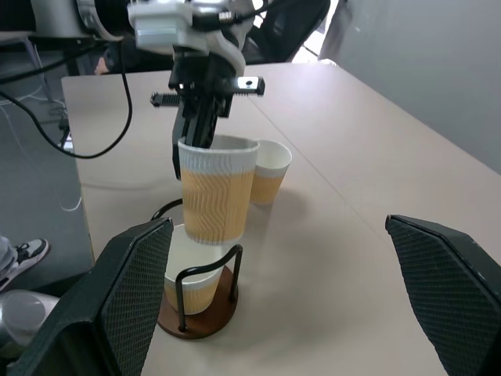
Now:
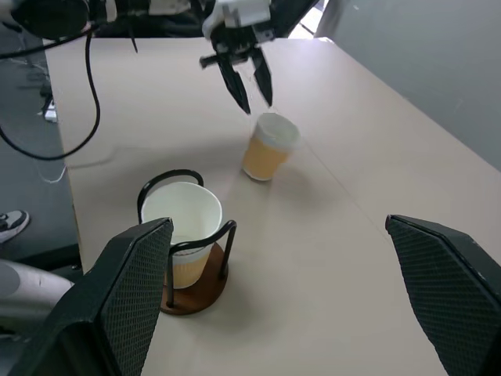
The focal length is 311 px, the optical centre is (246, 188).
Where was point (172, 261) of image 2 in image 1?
[182, 286]
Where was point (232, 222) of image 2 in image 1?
[239, 246]
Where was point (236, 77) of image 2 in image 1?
moved
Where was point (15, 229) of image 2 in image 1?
[35, 258]
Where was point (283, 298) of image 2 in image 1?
[293, 319]
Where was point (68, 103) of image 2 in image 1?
[84, 137]
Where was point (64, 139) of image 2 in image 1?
[80, 171]
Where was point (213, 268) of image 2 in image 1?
[223, 291]
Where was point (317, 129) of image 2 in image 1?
[322, 150]
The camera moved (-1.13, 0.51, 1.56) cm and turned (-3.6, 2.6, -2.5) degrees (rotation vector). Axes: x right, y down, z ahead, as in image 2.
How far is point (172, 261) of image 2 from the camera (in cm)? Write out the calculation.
In image 1: (182, 286)
Lens distortion: small
With the camera's turn undone = (182, 286) rotated by (3.6, -2.6, 2.5) degrees = (165, 263)
Shift in x = 165 − 172 = -7 px, too small to triangulate
Estimated depth ≈ 26.6 cm
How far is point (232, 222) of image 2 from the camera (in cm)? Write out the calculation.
In image 1: (239, 246)
Lens distortion: small
With the camera's turn undone = (239, 246) rotated by (3.6, -2.6, 2.5) degrees = (223, 225)
Shift in x = 223 − 232 = -9 px, too small to triangulate
Estimated depth ≈ 27.3 cm
